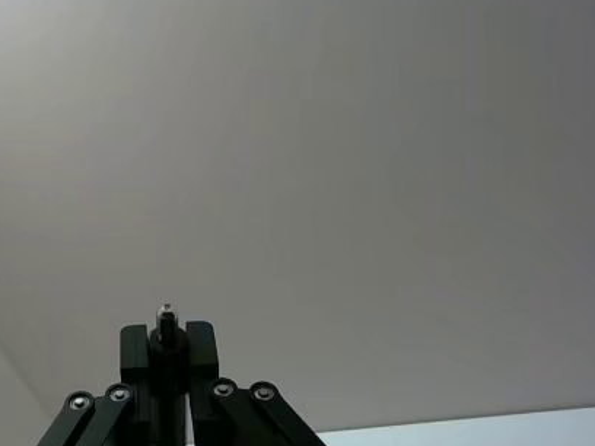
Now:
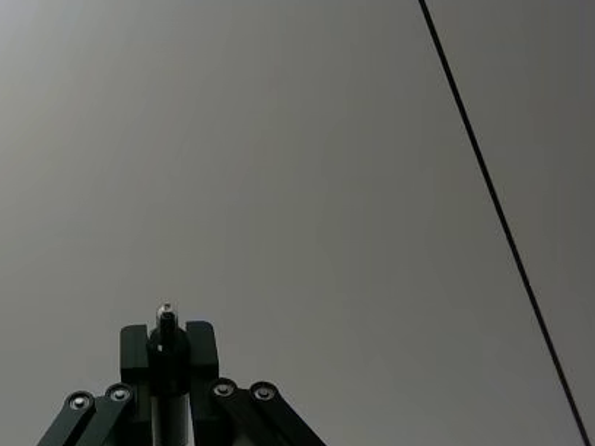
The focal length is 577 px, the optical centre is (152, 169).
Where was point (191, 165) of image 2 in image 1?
[327, 64]
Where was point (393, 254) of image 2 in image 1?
[588, 124]
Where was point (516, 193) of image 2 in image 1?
out of view
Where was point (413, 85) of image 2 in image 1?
out of view
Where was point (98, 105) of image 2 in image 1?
[215, 20]
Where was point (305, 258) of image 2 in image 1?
[475, 145]
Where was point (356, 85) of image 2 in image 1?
out of view
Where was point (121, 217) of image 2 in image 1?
[258, 134]
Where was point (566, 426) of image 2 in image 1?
out of view
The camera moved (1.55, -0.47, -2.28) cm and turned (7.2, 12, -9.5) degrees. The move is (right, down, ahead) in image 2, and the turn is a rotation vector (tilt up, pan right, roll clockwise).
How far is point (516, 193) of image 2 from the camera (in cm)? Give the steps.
Match in image 1: out of view, so can't triangulate
Depth by eye ≈ 44.9 cm
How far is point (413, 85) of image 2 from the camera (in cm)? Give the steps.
Match in image 1: out of view, so can't triangulate
Depth by eye ≈ 45.9 cm
